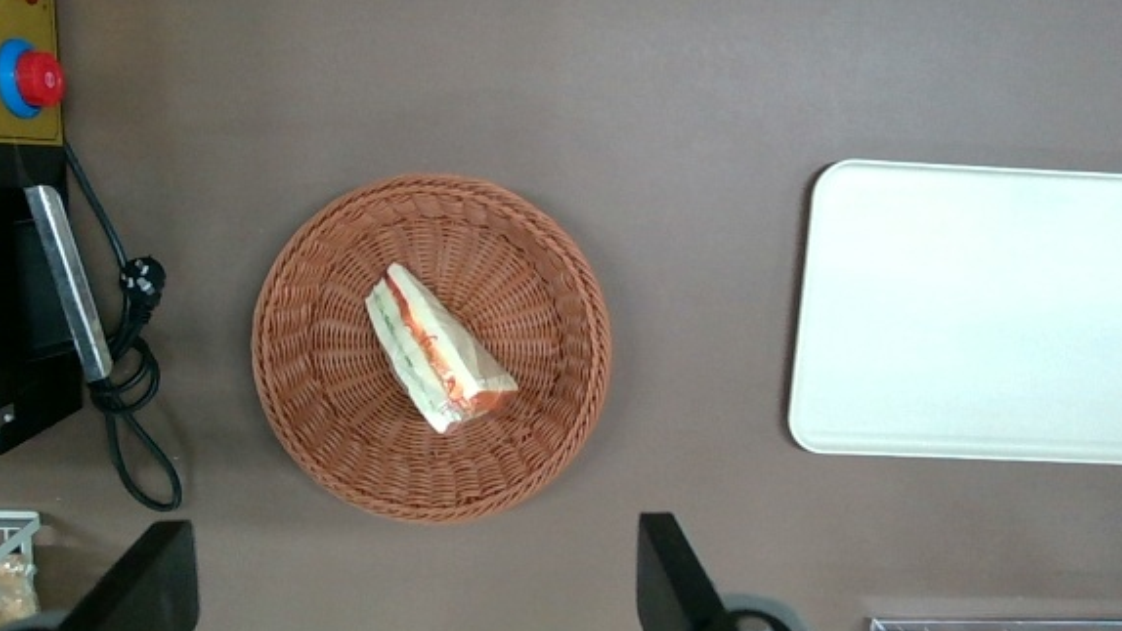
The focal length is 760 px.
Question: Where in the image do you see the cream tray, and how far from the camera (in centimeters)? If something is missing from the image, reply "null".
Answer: (970, 309), 68.0 cm

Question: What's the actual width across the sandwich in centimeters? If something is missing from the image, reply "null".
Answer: 6.5

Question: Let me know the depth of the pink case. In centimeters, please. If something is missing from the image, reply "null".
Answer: null

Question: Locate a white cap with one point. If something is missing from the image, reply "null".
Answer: null

